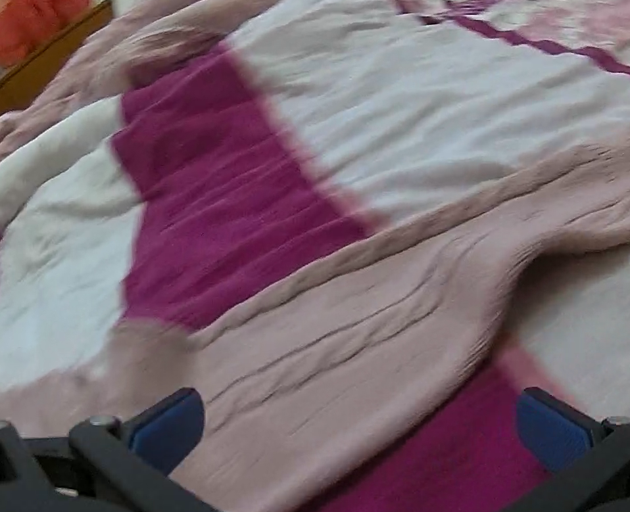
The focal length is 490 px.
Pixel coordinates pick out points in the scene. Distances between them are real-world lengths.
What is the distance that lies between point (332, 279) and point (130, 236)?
0.943 feet

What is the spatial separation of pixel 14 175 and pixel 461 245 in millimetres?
644

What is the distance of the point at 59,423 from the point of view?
0.913 ft

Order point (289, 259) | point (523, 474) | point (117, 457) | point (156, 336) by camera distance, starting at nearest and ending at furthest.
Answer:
point (117, 457)
point (523, 474)
point (156, 336)
point (289, 259)

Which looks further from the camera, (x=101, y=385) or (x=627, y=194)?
(x=101, y=385)

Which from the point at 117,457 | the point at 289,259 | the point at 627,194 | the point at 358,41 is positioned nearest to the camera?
the point at 117,457

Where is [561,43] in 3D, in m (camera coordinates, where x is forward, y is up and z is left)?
(0.327, 0.173, -0.191)

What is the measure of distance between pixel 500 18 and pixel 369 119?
0.192m

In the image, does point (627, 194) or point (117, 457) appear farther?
point (627, 194)

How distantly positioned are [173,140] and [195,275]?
233 millimetres

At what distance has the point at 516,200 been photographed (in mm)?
249

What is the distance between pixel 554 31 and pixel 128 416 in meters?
0.420

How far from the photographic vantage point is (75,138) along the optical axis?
1.989 feet

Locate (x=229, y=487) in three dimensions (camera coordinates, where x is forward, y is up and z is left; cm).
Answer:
(19.6, -10.1, 4.0)

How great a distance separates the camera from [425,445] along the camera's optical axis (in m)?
0.173

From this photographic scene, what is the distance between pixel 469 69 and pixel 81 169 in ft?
1.523

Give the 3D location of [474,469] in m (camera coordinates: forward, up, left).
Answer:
(0.157, -0.077, -0.056)

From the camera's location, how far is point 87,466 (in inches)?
2.92

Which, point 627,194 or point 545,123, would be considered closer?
point 627,194

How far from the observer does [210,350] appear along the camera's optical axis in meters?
0.266

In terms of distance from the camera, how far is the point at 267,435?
0.679ft

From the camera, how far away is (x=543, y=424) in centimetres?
10.1

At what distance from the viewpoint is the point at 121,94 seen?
641mm
